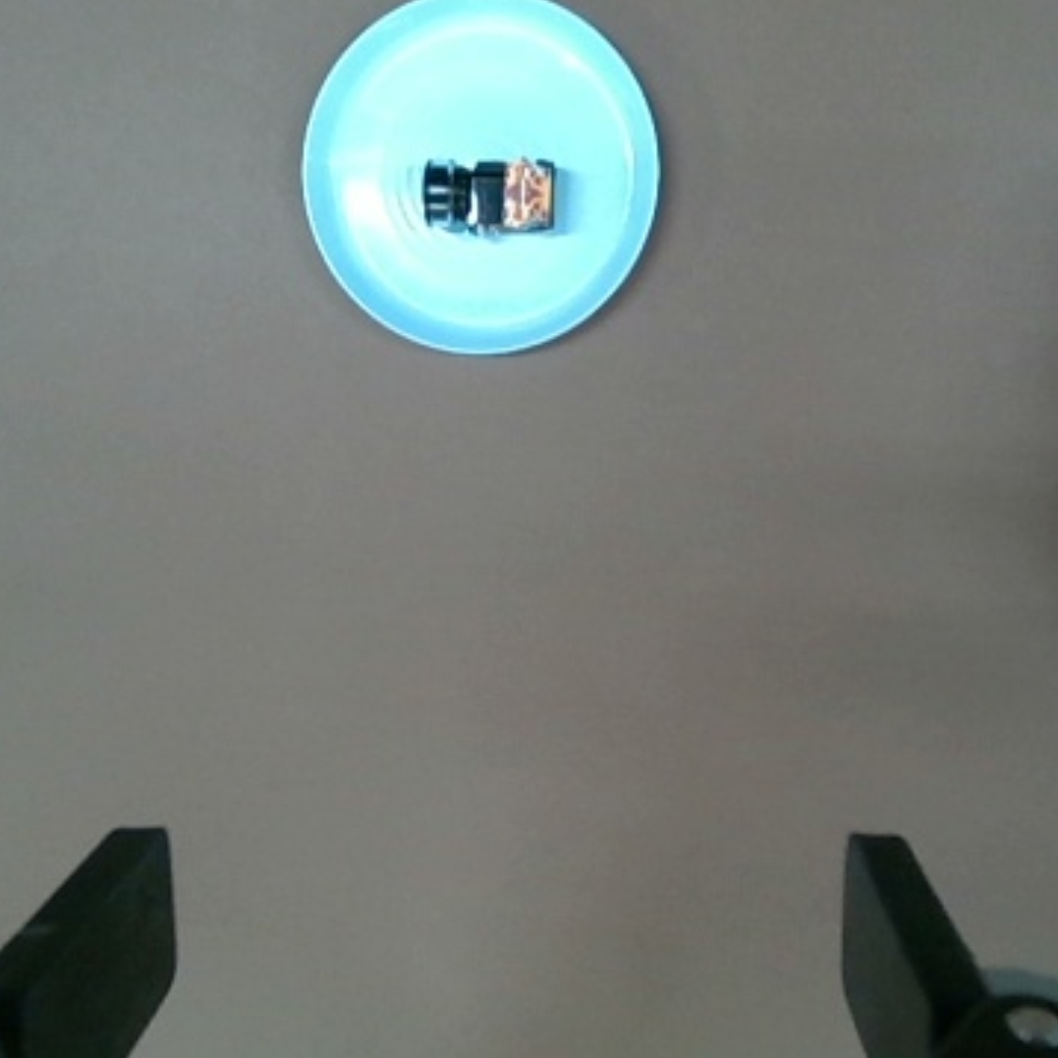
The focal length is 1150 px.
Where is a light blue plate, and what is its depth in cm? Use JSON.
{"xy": [470, 75], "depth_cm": 59.2}
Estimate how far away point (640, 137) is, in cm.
58.7
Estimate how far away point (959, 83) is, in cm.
58.4
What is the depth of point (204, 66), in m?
0.61
